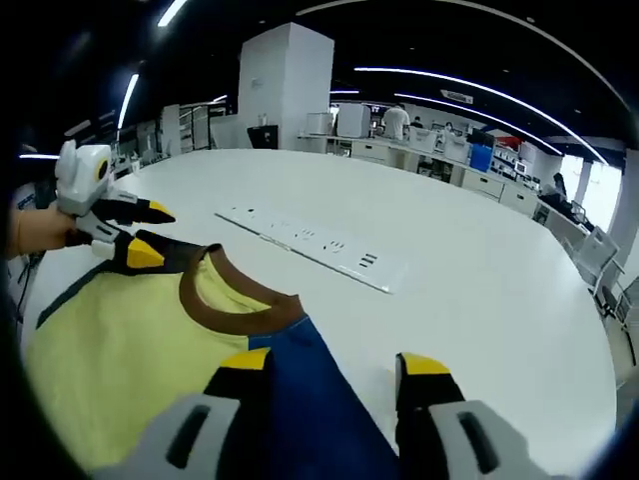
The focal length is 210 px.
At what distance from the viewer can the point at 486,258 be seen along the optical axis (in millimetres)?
242

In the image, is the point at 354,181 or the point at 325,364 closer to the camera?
the point at 325,364

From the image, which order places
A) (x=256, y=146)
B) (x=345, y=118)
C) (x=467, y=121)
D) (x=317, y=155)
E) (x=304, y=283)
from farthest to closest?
(x=467, y=121), (x=256, y=146), (x=345, y=118), (x=317, y=155), (x=304, y=283)

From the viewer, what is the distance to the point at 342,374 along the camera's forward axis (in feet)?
0.40

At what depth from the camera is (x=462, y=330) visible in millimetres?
148

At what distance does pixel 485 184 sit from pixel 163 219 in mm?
2081

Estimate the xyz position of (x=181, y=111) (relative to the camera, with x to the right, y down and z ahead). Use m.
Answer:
(-4.112, -3.953, 3.670)

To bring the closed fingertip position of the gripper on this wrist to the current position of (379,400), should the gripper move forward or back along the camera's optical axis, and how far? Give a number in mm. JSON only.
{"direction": "back", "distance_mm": 22}

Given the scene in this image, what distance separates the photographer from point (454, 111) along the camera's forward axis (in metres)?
3.98

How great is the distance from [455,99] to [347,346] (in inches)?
247.58

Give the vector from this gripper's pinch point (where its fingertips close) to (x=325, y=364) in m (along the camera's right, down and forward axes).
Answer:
(-0.014, 0.016, -0.004)

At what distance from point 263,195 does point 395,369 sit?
1.161 feet

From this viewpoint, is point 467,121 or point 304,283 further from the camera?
point 467,121

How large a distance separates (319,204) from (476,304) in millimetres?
274

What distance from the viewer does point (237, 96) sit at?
7.408 ft

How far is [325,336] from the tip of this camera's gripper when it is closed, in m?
0.02

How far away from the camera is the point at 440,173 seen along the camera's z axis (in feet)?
11.95

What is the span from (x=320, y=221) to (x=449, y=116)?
630.7 cm

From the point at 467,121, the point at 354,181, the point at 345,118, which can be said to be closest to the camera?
the point at 354,181

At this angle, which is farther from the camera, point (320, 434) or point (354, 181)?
point (354, 181)

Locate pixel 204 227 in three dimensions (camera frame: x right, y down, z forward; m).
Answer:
(-0.183, -0.039, 0.264)

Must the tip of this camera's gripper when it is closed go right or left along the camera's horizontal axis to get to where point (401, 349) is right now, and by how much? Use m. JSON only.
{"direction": "right", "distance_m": 0.042}

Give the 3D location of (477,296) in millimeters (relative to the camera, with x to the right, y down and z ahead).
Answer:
(158, 45, 181)

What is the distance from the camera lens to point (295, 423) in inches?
3.51

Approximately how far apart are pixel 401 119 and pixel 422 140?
243.1 cm

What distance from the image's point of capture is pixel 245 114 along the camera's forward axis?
2302 millimetres

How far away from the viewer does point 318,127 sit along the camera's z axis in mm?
2096
